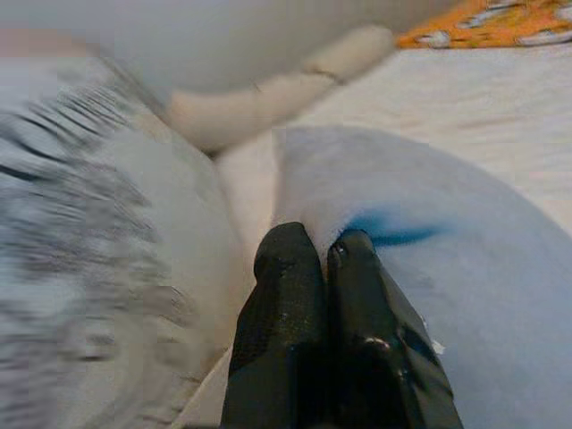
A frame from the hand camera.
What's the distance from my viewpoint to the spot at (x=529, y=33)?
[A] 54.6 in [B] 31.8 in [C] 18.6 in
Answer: [B] 31.8 in
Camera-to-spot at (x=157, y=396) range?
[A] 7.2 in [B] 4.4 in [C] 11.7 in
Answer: [A] 7.2 in
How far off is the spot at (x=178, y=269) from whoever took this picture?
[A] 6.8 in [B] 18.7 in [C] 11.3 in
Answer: [C] 11.3 in
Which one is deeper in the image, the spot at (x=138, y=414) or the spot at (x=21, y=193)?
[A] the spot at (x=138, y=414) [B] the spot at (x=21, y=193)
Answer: [B] the spot at (x=21, y=193)
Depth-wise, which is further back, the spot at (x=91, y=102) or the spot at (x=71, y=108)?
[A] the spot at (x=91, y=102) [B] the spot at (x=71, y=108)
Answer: [A] the spot at (x=91, y=102)
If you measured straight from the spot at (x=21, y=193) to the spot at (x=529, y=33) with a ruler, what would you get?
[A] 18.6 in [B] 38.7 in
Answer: [B] 38.7 in
